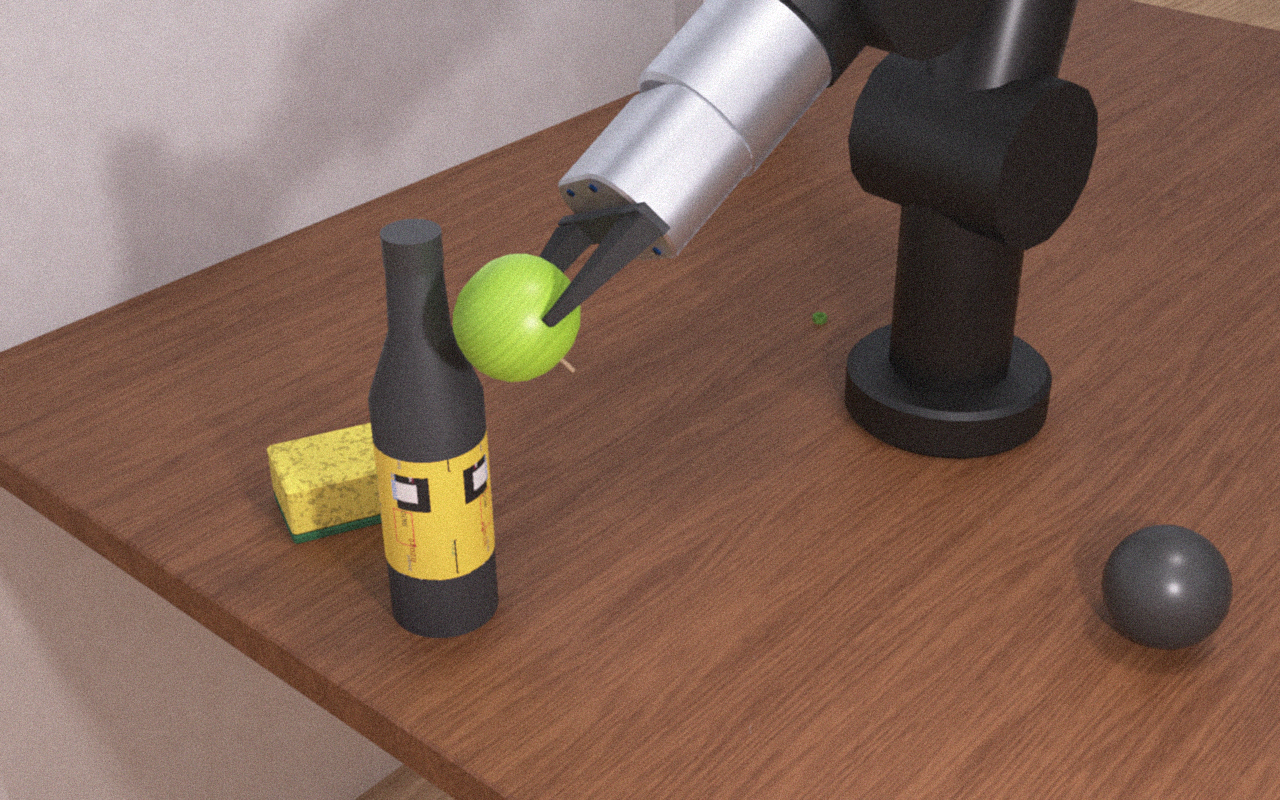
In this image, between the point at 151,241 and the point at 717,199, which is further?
the point at 151,241

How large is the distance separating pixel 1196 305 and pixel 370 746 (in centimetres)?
93.0

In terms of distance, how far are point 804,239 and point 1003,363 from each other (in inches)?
12.33

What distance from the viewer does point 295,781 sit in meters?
1.557

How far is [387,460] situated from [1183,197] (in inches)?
33.05

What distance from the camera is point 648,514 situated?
96.4cm

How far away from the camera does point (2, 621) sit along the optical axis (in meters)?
1.228

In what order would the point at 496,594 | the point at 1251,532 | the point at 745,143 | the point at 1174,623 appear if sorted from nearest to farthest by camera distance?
the point at 745,143 → the point at 1174,623 → the point at 496,594 → the point at 1251,532

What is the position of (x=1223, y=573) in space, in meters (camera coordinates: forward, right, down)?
(0.821, 0.304, 0.090)

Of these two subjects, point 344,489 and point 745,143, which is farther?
point 344,489

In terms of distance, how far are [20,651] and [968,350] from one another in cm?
77.9

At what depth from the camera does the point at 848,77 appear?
163.2cm

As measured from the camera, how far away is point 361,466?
0.943 meters

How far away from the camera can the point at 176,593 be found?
3.042 feet

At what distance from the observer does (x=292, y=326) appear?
1.177 meters

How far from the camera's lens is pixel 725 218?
1.335m

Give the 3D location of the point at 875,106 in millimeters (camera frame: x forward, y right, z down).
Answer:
(957, 143, -178)
